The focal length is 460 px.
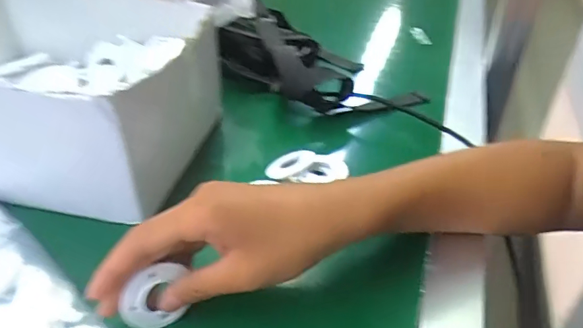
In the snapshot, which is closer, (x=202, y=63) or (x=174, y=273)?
(x=174, y=273)

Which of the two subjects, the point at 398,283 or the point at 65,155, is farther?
the point at 65,155

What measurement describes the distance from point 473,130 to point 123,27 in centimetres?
48.1

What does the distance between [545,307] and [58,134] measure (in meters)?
1.230

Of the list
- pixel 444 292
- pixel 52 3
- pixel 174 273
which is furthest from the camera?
pixel 52 3

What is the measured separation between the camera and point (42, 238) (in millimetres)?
370

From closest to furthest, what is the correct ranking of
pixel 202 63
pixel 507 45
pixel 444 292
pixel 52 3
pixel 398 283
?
1. pixel 398 283
2. pixel 444 292
3. pixel 202 63
4. pixel 52 3
5. pixel 507 45

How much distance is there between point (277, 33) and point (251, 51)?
1.99 inches

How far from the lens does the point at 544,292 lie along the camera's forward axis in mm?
1172

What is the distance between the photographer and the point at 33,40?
1.593 ft

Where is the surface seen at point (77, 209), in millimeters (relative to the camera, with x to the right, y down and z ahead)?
(-170, 36, 369)

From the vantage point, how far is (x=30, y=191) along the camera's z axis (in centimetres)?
37.0

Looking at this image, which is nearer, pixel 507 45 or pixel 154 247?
pixel 154 247

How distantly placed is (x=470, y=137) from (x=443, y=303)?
1.228 ft

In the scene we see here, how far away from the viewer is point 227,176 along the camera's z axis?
68.9cm

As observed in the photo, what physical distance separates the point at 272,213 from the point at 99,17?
0.324 meters

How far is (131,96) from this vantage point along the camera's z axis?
0.308 m

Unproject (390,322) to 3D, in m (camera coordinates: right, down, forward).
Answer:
(0.066, 0.105, 0.308)

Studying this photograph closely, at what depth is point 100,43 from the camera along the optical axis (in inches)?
18.88

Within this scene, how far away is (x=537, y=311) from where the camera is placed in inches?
46.94

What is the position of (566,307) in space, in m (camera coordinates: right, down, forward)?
(0.694, 0.364, 1.171)

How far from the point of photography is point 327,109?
510 millimetres

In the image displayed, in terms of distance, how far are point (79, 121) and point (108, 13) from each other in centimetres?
16.1
